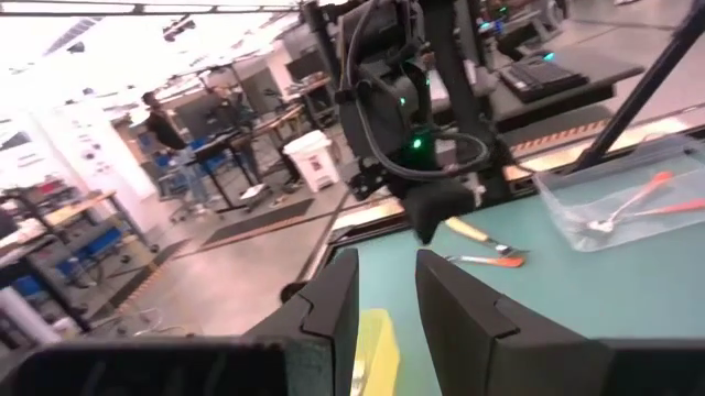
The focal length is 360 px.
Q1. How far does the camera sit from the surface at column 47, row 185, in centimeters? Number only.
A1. 440.0

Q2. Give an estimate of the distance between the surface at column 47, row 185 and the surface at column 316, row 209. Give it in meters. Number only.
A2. 3.517

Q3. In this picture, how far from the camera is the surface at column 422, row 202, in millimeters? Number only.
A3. 333

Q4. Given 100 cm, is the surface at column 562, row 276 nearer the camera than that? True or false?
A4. true

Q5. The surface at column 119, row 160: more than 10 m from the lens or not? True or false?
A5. false

